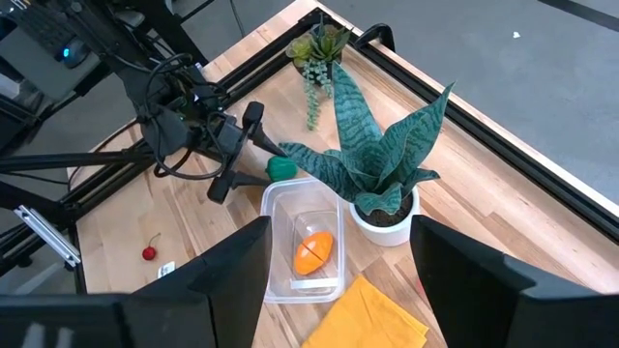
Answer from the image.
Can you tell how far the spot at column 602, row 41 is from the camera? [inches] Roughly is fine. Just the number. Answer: 57
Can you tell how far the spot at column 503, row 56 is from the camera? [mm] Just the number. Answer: 1574
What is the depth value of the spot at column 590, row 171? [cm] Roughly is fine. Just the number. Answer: 122
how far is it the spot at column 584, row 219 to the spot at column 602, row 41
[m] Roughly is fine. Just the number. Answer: 1.59
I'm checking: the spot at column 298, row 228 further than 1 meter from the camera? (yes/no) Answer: No.
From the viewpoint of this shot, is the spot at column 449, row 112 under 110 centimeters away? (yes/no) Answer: Yes.
